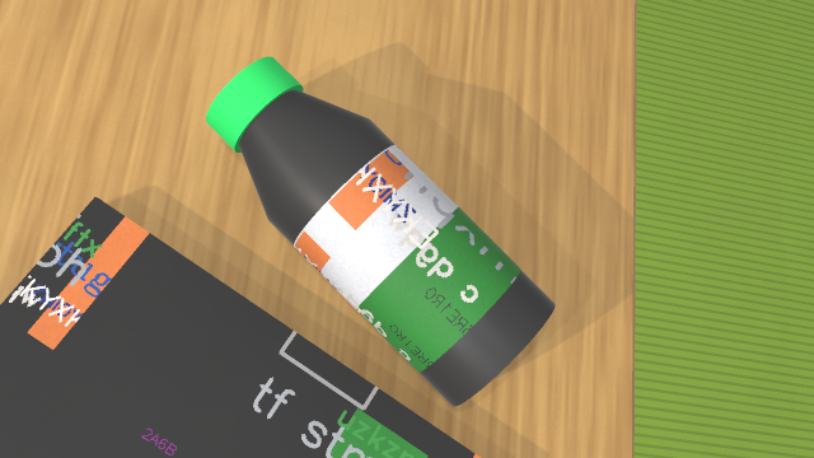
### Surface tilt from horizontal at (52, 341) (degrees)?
0

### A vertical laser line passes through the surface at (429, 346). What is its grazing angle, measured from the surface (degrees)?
31

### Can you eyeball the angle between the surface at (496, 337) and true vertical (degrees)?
74

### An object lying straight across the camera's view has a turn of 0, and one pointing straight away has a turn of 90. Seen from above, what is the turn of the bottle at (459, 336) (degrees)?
43

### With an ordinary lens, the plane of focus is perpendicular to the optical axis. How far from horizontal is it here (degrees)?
23

